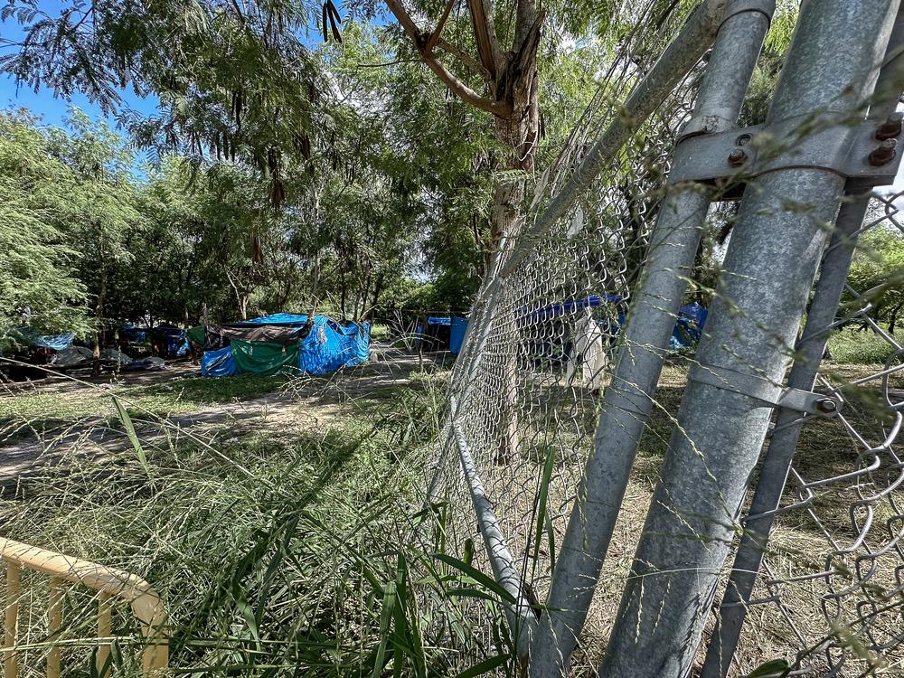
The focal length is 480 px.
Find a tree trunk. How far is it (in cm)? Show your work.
Position in the image: (511, 219)
Edge pixels: (503, 461), (536, 34)
Apparent size = sqrt((536 - 503)^2 + (461 - 34)^2) = 428 px
Real size: about 387.2 cm
Depth = focal length * real size / apparent size = 480 * 387.2 / 428 = 434.2 cm
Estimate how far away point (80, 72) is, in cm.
502.7
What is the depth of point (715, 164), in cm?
189.6
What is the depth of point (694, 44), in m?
1.96
